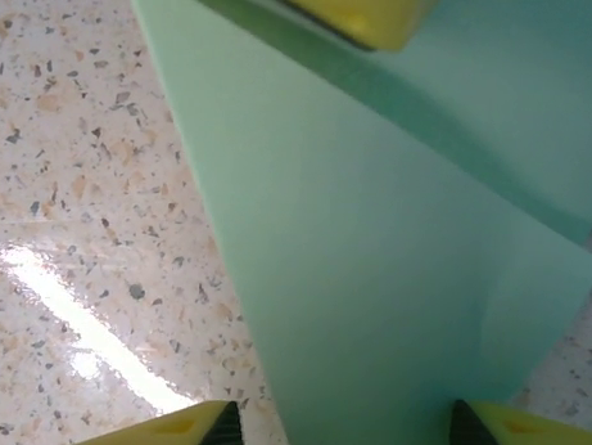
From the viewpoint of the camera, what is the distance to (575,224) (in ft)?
0.331

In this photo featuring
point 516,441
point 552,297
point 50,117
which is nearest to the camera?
point 516,441

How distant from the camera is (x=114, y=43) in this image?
119 mm

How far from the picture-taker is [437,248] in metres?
0.101

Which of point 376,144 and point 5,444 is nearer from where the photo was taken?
point 376,144

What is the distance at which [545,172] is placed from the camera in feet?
0.333

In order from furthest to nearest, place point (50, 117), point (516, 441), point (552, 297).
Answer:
point (50, 117) > point (552, 297) > point (516, 441)

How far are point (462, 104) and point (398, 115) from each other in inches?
0.54

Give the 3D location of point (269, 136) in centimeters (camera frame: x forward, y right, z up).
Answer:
(10.8, -0.6, 1.8)

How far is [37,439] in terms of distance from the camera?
4.78 inches

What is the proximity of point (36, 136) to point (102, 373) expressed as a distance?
57 mm

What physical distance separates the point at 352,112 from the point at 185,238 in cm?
4.6

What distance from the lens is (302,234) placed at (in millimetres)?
107

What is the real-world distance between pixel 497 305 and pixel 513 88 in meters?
0.046

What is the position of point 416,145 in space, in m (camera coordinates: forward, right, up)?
(0.101, 0.025, 0.016)

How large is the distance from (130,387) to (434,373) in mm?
69

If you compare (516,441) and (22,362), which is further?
(22,362)

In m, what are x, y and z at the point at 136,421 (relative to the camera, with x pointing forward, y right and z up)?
(0.117, -0.037, -0.046)

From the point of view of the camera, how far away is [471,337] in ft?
0.331

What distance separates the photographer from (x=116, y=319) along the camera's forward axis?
0.388ft

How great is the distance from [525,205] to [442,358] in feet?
0.120

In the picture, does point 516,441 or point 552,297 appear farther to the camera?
point 552,297

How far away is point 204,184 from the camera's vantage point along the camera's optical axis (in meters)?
0.110
